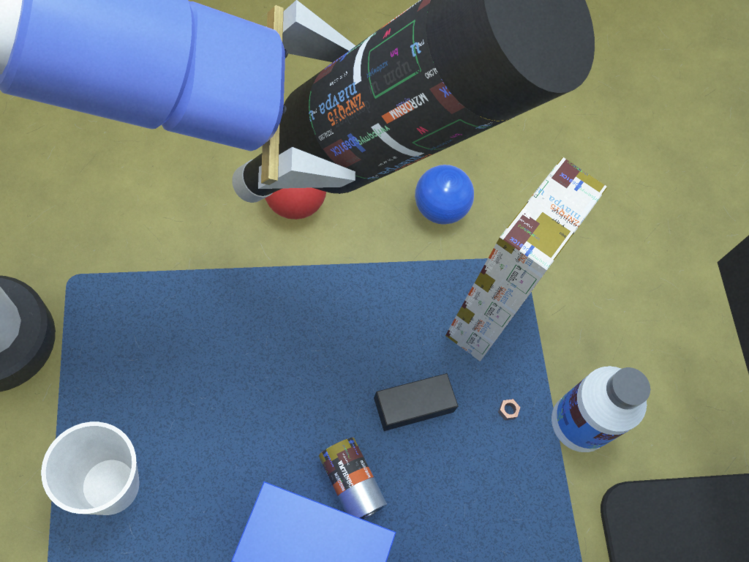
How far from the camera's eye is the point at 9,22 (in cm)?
35.5

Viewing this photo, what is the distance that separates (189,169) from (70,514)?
1.091 feet

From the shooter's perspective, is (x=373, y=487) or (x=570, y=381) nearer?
(x=373, y=487)

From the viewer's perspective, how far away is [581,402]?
63.9 cm

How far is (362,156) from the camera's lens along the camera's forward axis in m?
0.460

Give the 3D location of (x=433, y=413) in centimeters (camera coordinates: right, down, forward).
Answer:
(5.0, 11.4, 68.1)

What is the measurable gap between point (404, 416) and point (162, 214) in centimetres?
29.8

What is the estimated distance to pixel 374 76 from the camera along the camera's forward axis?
0.419m

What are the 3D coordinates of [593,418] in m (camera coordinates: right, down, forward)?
(0.174, 0.109, 0.631)

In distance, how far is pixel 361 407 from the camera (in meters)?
0.695

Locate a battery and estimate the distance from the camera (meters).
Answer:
[352, 478], 0.636 meters

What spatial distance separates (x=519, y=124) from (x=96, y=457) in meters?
0.527

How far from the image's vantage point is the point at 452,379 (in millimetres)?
715

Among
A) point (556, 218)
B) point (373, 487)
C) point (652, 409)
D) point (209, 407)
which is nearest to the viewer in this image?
point (556, 218)

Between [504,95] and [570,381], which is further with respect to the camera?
[570,381]

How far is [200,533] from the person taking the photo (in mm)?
638

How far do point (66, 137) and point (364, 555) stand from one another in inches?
19.30

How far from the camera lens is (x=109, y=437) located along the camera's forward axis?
0.605 meters

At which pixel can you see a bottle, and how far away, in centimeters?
[431, 84], 39.1 centimeters
